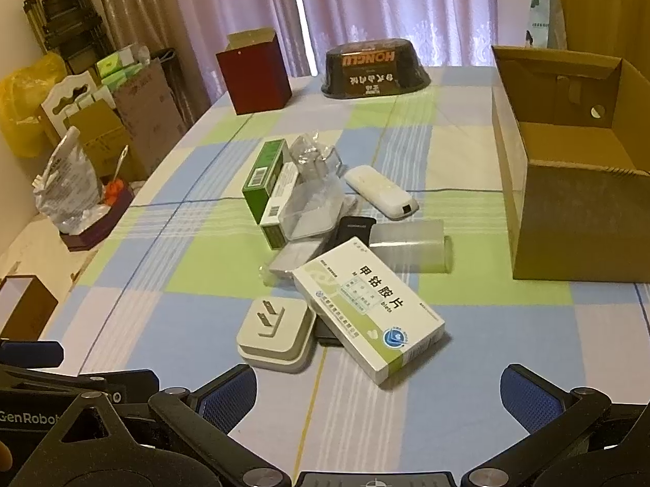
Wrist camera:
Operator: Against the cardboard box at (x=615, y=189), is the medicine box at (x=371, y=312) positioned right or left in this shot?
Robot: Left
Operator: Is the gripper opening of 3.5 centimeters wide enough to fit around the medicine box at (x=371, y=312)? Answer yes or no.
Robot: No
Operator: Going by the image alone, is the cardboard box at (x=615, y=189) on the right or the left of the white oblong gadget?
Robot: Right
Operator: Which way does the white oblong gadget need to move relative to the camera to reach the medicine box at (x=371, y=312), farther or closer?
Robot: Closer
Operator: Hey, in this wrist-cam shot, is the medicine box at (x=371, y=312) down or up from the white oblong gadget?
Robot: Down
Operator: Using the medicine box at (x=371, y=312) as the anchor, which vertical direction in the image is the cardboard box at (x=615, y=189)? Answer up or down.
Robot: Up
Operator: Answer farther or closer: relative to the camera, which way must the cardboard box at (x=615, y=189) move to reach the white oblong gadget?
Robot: Farther
